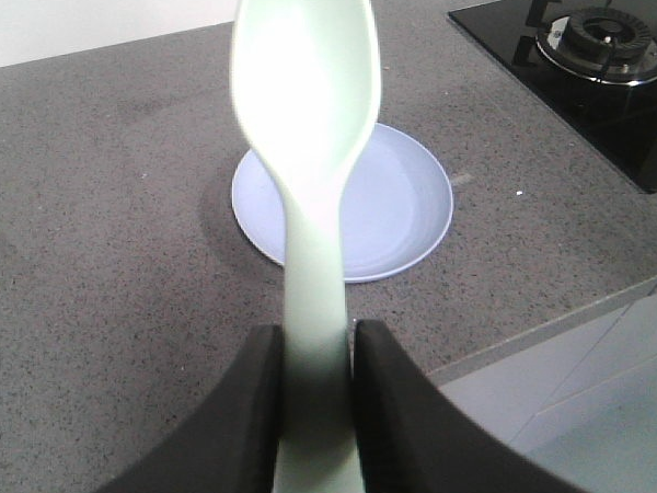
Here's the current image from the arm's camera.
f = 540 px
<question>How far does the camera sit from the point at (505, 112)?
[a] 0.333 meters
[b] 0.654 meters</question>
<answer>[b]</answer>
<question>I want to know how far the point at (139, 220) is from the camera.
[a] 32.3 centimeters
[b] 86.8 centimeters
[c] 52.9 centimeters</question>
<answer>[c]</answer>
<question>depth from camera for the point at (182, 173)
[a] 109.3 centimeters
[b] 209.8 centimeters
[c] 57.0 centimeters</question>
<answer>[c]</answer>
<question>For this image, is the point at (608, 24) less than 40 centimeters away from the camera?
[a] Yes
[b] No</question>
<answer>[b]</answer>
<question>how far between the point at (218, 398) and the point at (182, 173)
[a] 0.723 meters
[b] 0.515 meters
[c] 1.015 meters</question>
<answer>[b]</answer>
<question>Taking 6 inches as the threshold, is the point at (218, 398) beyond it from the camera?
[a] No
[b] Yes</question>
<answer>[a]</answer>
